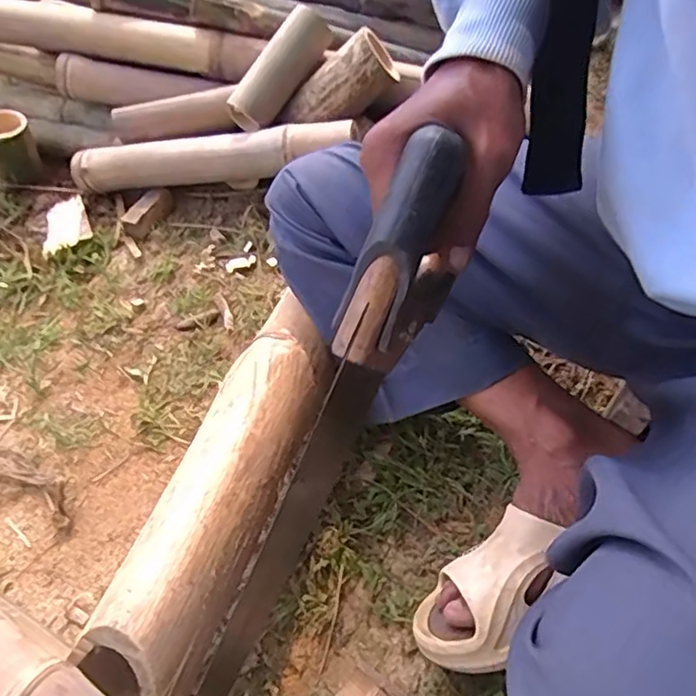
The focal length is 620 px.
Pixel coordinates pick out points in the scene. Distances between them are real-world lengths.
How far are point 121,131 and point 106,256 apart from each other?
19.4 cm

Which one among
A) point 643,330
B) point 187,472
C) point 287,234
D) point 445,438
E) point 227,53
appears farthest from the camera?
point 227,53

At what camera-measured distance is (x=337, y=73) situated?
0.854 meters

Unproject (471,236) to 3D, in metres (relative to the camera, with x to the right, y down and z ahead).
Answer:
(0.067, -0.060, 0.343)

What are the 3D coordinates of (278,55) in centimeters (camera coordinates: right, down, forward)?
(-9.6, -39.9, 87.3)

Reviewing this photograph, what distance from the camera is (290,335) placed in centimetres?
60.8

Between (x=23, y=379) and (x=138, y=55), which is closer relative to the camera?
(x=23, y=379)

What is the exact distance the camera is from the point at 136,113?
0.922 meters

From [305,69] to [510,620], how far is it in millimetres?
748

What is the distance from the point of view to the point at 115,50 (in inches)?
37.68

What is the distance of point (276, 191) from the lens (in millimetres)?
604

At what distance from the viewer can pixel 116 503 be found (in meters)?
0.657

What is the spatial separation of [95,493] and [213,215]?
1.499ft

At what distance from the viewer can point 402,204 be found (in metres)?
0.319

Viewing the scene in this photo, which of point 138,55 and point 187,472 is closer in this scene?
point 187,472

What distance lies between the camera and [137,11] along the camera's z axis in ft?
3.073

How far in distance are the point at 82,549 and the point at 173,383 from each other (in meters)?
0.217

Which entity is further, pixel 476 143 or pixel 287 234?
pixel 287 234

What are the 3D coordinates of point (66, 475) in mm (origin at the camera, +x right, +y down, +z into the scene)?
(-314, 142, 676)

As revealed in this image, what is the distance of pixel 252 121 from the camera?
87.0cm

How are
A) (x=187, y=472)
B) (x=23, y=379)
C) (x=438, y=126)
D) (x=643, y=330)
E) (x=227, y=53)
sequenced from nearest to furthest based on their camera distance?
(x=438, y=126), (x=643, y=330), (x=187, y=472), (x=23, y=379), (x=227, y=53)

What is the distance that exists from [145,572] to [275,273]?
49.1 centimetres

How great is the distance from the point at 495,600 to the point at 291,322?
1.050 ft
